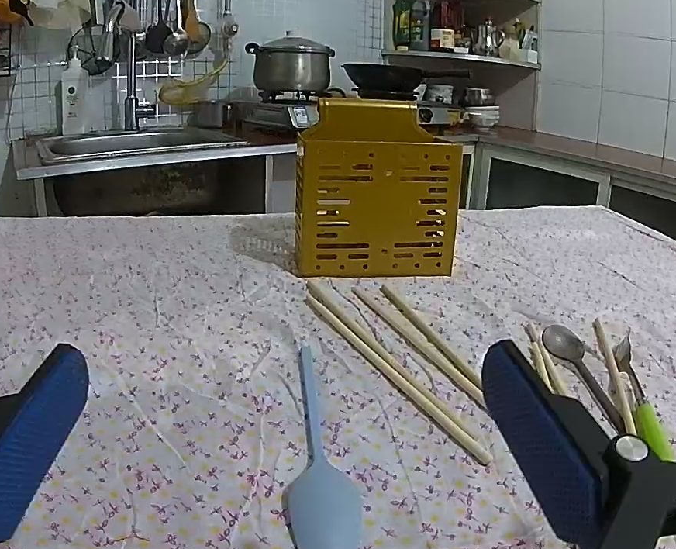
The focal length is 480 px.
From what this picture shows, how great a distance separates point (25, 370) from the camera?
26.4cm

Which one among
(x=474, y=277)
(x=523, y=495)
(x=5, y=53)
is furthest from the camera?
(x=5, y=53)

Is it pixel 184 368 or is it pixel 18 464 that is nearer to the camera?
pixel 18 464

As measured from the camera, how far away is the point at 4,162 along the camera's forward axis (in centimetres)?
120.2

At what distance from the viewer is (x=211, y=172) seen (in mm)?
1164

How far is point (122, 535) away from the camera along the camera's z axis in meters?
0.170

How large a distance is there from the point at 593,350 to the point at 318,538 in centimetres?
25.6

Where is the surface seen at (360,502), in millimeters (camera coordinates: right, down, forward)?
(13, 106, 205)

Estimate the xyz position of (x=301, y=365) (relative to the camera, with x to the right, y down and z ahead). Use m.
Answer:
(-0.024, 0.061, 0.315)

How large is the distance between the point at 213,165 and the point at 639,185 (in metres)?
1.257

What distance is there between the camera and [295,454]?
0.780 feet

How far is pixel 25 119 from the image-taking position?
3.941 ft

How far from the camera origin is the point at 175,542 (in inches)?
6.81

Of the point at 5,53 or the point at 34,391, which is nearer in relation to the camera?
the point at 34,391

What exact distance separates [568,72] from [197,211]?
1.720 meters

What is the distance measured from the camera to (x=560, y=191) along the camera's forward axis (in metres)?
1.507

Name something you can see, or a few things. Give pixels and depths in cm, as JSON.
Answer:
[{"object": "blue spoon", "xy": [322, 485], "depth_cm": 21.1}, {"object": "yellow holder", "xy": [377, 209], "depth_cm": 43.4}, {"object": "table", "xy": [143, 295], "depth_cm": 38.5}]

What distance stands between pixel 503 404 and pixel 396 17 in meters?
2.204
